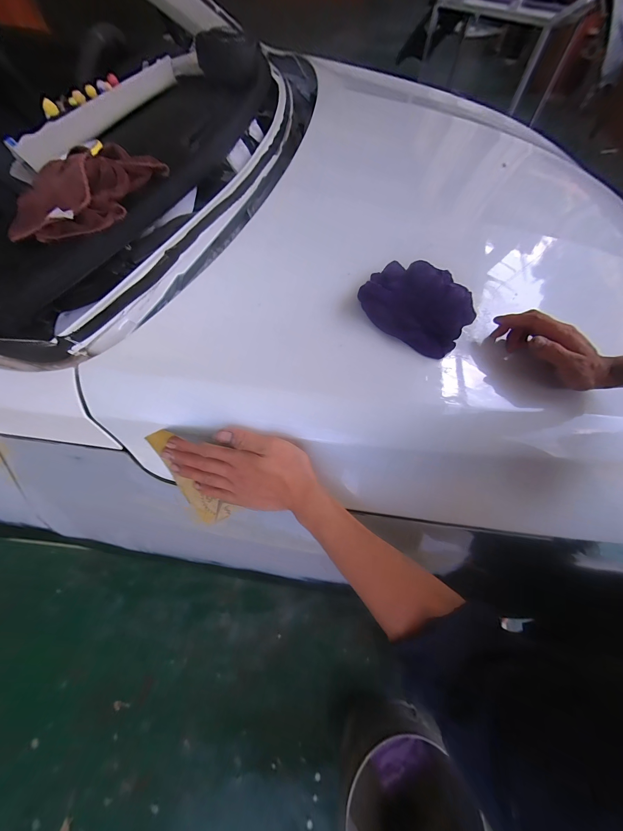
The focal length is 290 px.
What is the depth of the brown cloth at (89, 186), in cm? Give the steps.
Endpoints: (10, 240), (156, 159)
Physical span ≈ 25.2 cm
Span in the image = sqrt((156 - 10)^2 + (240 - 159)^2) = 167 px
Distance from the camera = focal length * physical span / span in the image = 290 * 25.2 / 167 = 43.8 cm
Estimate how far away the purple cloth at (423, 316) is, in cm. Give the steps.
Endpoints: (372, 273), (460, 336)
Physical span ≈ 14.9 cm
Span in the image = sqrt((460 - 372)^2 + (336 - 273)^2) = 108 px
Distance from the camera = focal length * physical span / span in the image = 290 * 14.9 / 108 = 40.0 cm
